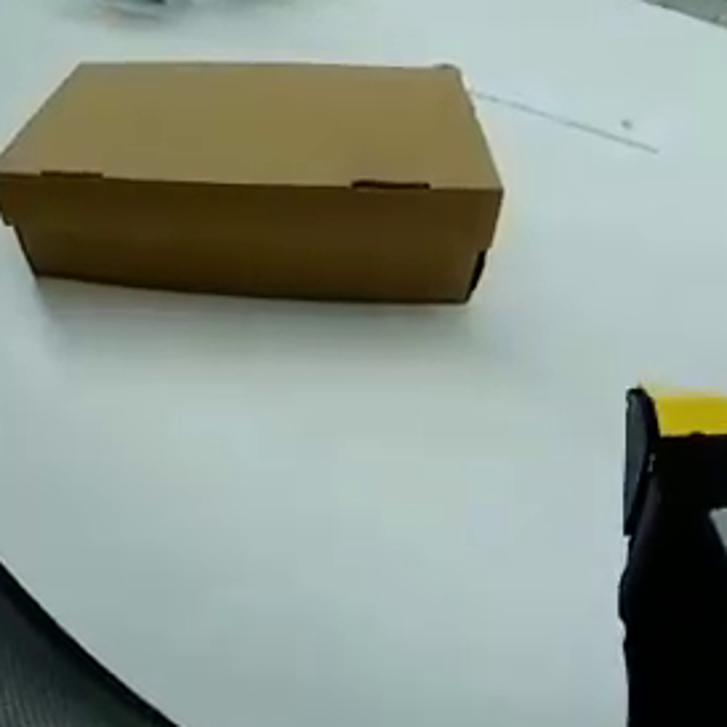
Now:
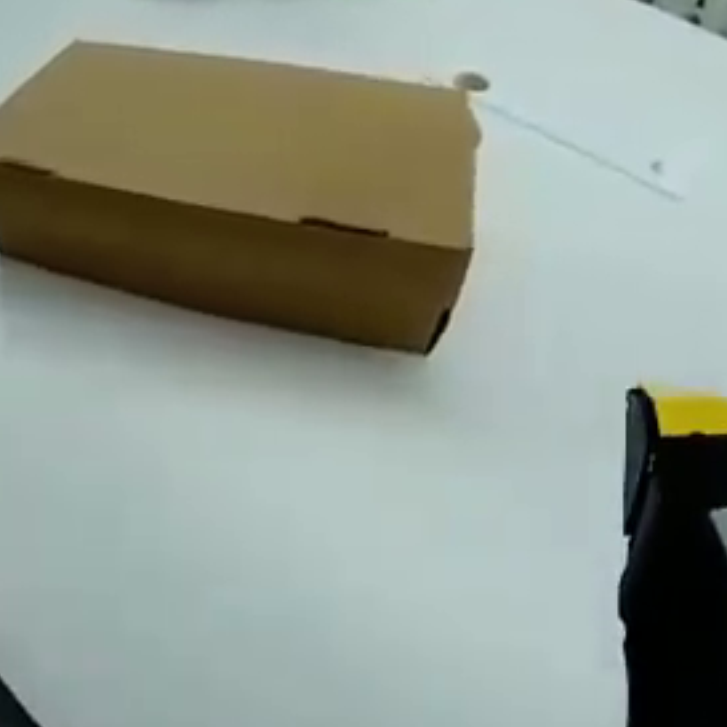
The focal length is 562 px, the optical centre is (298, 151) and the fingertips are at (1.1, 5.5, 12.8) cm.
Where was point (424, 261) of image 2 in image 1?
[462, 207]
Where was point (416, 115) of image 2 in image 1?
[420, 90]
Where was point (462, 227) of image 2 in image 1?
[488, 173]
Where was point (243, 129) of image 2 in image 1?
[271, 118]
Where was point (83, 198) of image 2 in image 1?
[129, 198]
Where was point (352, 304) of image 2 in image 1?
[393, 263]
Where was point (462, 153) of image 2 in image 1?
[468, 116]
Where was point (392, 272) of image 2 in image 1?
[431, 224]
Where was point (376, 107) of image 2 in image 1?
[384, 89]
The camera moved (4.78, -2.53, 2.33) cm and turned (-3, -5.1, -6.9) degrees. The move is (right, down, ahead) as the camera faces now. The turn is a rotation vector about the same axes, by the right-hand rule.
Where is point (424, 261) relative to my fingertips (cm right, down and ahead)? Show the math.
Same point in image 1: (462, 207)
Lens distortion: small
Without the rotation = (462, 207) rotated by (3, 5.1, 6.9) degrees = (510, 202)
Shift in x = 510 - 424 = 86 px
Pixels from centre = 510 - 298 = 212 px
Depth = (focal length · move right - pixels from centre · move ahead) / shift = (562 · 4.78 - 212 · 2.33) / 86 = (2686.36 - 493.96) / 86 = 2192.4 / 86 = 25.5 cm
Right of the camera ≈ 5.9 cm
Down from the camera ≈ 5.1 cm
Offset = (right, down, depth) - fingertips = (5.9, 5.1, 25.5) - (1.1, 5.5, 12.8) = (4.8, -0.4, 12.7) cm
Is that point where the fingertips would close? no
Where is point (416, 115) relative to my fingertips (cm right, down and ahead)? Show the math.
Same point in image 1: (420, 90)
Lens distortion: small
Without the rotation = (420, 90) rotated by (3, 5.1, 6.9) degrees = (483, 77)
Shift in x = 483 - 416 = 67 px
Pixels from centre = 483 - 298 = 185 px
Depth = (focal length · move right - pixels from centre · move ahead) / shift = (562 · 4.78 - 185 · 2.33) / 67 = (2686.36 - 431.05) / 67 = 2255.31 / 67 = 33.7 cm
Right of the camera = (x - centre x) · depth / focal length = (416 - 298) · 33.7 / 562 = 7.1 cm
Down from the camera = (y - centre y) · depth / focal length = (115 - 151) · 33.7 / 562 = -2.2 cm
Offset = (right, down, depth) - fingertips = (7.1, -2.2, 33.7) - (1.1, 5.5, 12.8) = (6.0, -7.7, 20.9) cm
Is that point where the fingertips would close? no
